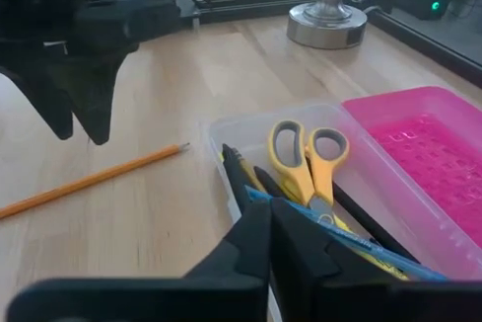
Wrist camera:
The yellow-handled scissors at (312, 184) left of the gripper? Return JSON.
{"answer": false}
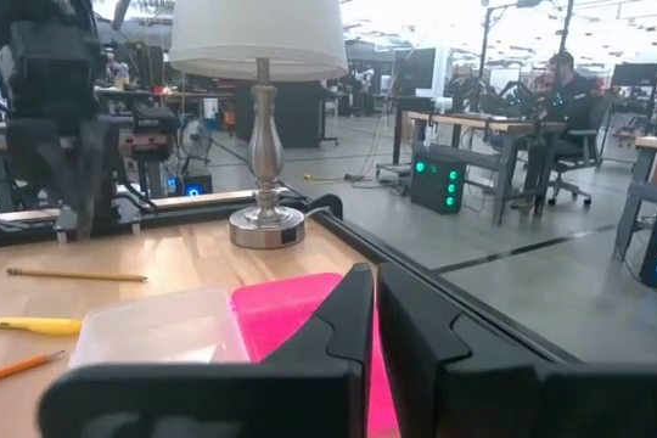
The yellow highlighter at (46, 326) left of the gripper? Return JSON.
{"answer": true}
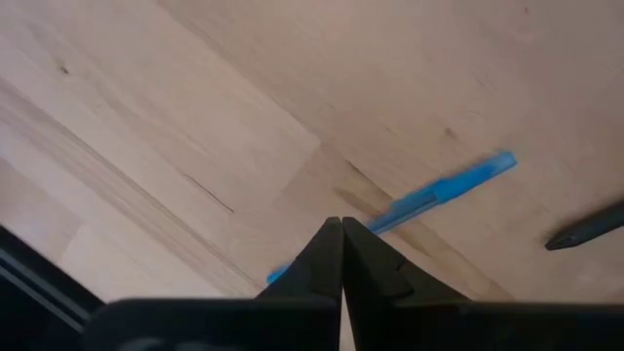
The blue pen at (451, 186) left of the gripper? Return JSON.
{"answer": false}
